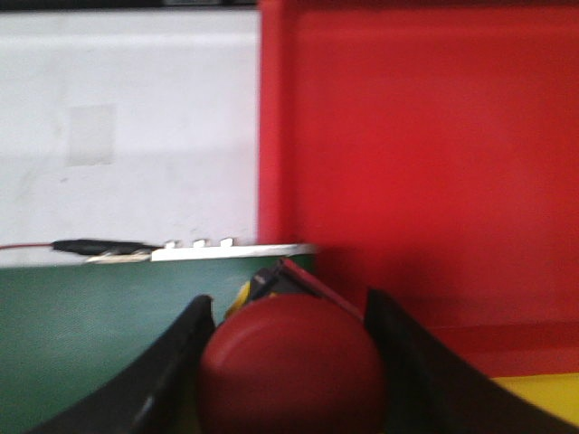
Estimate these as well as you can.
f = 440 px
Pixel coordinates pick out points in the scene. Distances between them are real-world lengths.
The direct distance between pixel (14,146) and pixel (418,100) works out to 0.269 metres.
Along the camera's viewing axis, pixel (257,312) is 0.091 metres out.
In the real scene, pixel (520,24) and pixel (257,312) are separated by 0.308 metres, point to point.
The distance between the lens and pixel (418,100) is 0.299 metres.
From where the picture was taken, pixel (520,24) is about 0.306 metres away.
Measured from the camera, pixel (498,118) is 0.296 metres away.
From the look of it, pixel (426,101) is 0.299 metres from the camera.
